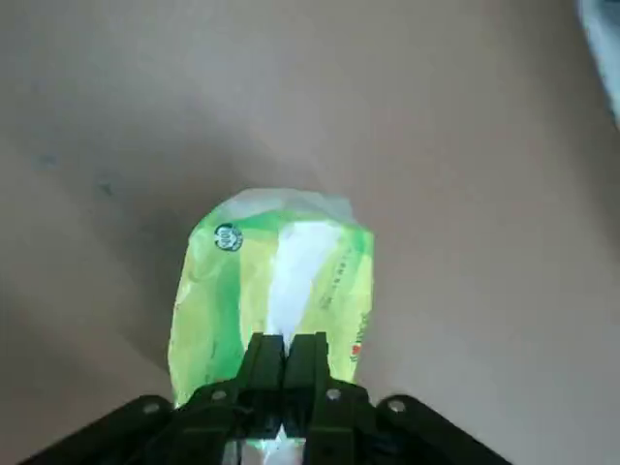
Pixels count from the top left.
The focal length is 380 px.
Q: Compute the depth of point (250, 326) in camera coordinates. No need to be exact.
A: approx. 20 centimeters
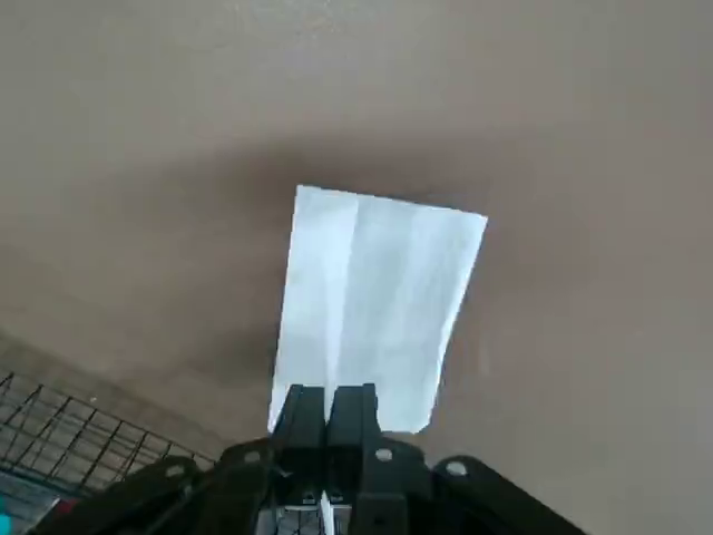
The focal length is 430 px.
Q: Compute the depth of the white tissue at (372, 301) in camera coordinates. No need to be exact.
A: approx. 22 centimeters
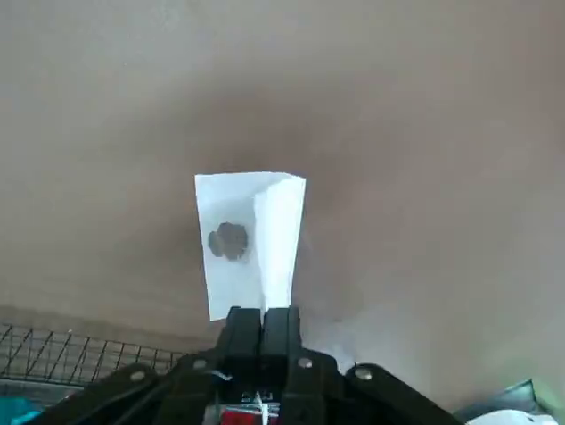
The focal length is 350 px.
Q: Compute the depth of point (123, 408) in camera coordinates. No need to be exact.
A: approx. 9 centimeters
